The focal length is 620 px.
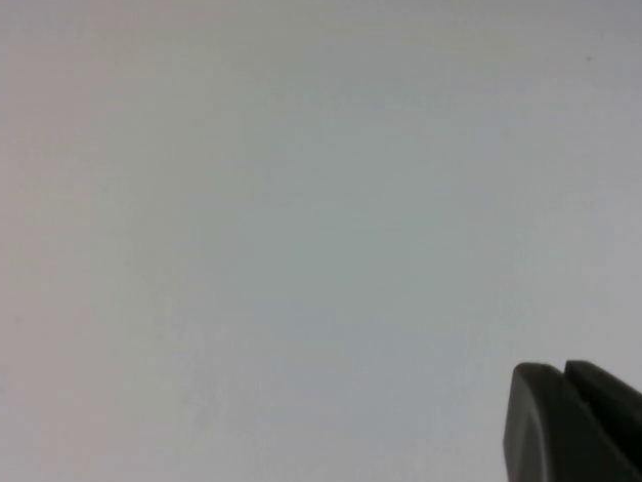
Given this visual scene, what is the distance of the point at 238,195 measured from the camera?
0.429m

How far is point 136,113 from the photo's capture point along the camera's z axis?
43.9 cm

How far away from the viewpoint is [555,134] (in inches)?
17.06

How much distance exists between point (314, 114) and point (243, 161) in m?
0.060

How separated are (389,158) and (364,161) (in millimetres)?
18

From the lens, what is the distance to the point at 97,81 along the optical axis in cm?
44.4

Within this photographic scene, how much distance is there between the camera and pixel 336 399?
40.5 centimetres

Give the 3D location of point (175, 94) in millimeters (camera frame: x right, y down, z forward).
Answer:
(-103, -104, 441)

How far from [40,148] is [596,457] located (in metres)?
0.436

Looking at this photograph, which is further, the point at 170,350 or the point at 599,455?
the point at 170,350

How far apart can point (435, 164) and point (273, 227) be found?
0.120 m

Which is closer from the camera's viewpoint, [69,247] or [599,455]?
[599,455]

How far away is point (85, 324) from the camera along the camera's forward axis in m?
0.417

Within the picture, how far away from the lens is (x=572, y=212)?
42.3cm

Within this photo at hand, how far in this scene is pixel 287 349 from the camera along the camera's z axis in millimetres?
412

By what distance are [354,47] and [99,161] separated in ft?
0.646

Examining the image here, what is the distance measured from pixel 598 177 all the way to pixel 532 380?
0.366 metres

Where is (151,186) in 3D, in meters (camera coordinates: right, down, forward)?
(-0.118, -0.038, 0.431)

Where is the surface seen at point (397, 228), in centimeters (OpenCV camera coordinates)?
(5.3, -0.9, 42.3)

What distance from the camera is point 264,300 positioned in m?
0.417

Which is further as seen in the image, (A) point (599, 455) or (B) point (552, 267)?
(B) point (552, 267)
